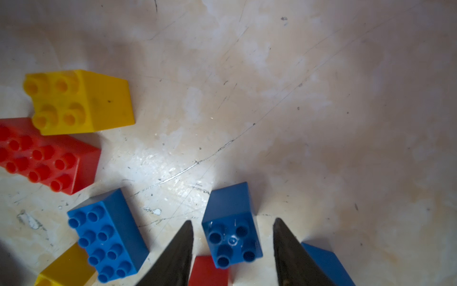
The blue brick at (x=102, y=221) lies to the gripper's left.
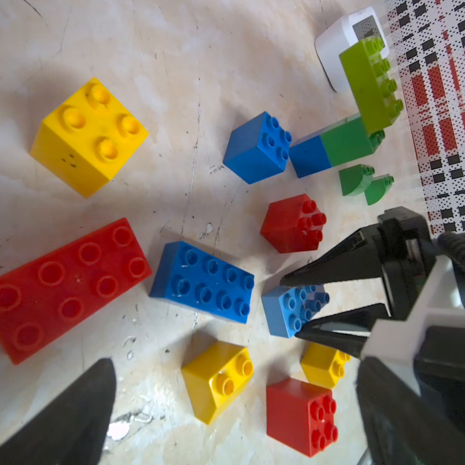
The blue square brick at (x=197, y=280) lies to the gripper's left.
